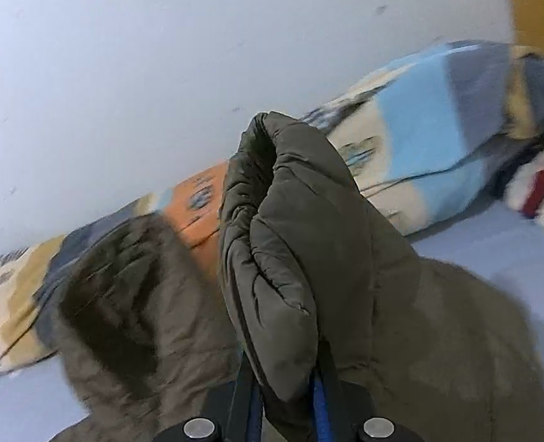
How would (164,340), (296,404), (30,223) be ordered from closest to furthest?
1. (296,404)
2. (164,340)
3. (30,223)

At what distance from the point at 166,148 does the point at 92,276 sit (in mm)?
553

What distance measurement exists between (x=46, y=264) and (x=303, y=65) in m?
0.783

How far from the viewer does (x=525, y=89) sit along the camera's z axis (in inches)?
18.53

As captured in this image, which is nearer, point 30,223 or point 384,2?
point 384,2

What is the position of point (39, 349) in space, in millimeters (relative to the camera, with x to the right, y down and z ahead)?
(-468, 246, 648)

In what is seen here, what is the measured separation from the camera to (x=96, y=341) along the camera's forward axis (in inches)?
19.26

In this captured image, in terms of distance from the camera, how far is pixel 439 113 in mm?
543

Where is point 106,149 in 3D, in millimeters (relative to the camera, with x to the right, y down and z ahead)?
(-453, -200, 988)

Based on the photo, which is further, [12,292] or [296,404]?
[12,292]

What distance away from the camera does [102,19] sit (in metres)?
0.826

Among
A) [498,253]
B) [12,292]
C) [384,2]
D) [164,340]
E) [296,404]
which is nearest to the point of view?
[296,404]

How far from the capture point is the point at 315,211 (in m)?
0.121

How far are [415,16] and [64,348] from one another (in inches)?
41.30

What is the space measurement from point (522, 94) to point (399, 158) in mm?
226

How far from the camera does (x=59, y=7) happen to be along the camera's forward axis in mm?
792

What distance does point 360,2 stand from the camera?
848 mm

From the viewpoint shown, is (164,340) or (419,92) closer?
(164,340)

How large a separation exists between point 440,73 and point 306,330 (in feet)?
1.921

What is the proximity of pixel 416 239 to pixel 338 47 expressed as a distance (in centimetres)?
55.6

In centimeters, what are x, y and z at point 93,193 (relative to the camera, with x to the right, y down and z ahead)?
(-51.5, -8.6, 104.2)

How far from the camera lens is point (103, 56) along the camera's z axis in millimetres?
872

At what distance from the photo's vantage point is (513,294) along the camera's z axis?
44.0 centimetres
